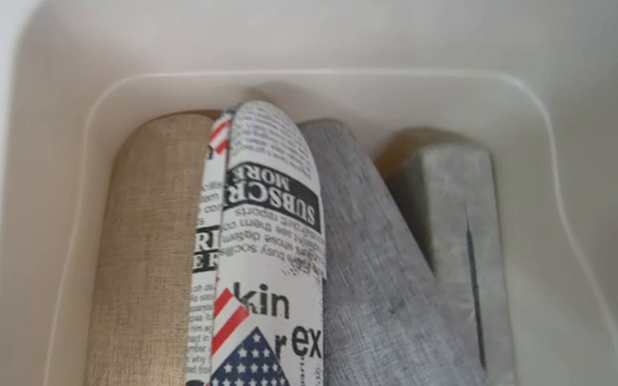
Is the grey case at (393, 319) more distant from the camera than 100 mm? Yep
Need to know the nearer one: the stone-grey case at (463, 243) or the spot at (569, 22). spot at (569, 22)
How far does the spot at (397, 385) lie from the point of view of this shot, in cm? 16.4
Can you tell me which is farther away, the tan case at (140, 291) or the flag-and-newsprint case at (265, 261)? tan case
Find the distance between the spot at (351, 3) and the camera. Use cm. 15.0
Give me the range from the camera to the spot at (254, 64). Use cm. 16.9
